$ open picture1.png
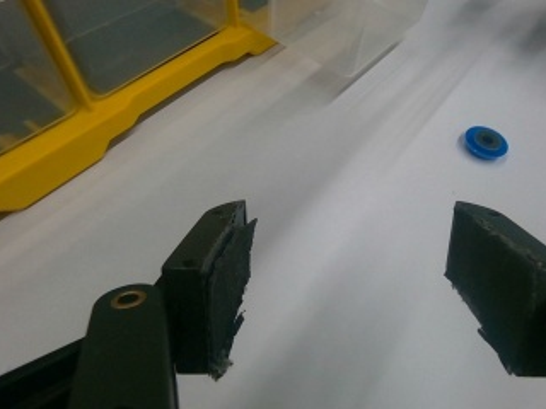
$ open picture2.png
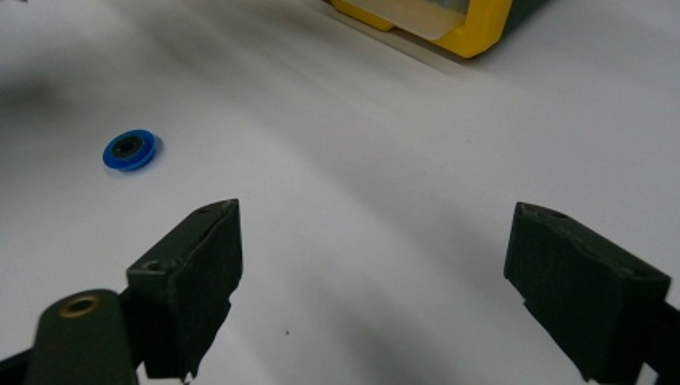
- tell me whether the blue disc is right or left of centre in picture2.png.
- Left.
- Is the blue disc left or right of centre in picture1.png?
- Right.
